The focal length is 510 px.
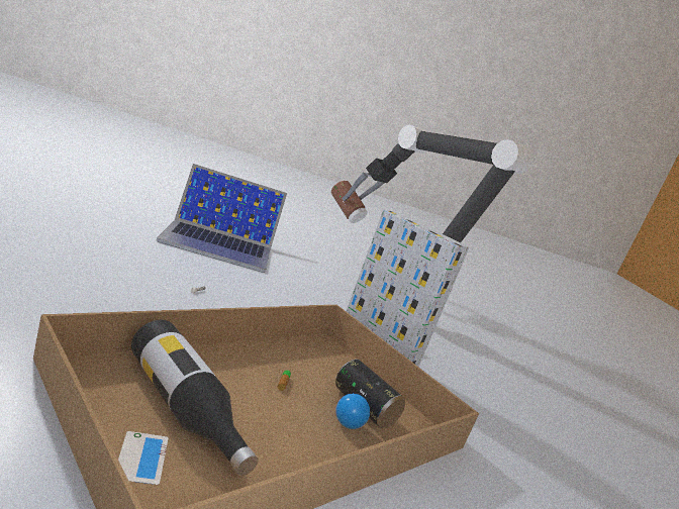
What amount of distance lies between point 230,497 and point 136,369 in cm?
35.0

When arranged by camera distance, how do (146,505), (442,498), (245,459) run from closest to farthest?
1. (146,505)
2. (245,459)
3. (442,498)

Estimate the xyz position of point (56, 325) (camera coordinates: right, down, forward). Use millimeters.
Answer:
(-419, 105, 757)

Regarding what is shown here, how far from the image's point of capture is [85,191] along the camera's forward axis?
1.566 metres

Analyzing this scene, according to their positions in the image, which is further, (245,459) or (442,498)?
(442,498)

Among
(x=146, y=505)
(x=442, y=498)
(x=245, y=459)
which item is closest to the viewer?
(x=146, y=505)

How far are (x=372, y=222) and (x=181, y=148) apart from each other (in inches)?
43.77

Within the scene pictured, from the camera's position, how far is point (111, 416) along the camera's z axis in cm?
69.8

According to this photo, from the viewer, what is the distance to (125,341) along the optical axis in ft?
2.771

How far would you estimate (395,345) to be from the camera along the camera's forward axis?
1.088 m

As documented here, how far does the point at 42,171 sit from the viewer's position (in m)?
1.615

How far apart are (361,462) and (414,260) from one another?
18.49 inches

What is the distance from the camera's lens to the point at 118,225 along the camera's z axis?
1387 millimetres

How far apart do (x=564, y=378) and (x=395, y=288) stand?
65.3cm

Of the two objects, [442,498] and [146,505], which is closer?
[146,505]

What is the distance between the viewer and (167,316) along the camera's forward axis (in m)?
0.876

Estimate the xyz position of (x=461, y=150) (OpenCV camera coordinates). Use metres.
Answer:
(0.321, -0.273, 1.351)

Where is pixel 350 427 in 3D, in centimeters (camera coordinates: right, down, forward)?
(1.8, 28.3, 83.6)

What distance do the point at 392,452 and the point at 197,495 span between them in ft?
0.914

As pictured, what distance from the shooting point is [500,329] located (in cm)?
163.2

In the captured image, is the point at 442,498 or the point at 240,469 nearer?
the point at 240,469

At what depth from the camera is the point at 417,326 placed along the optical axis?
1052 millimetres

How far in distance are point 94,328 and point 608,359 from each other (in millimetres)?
1596
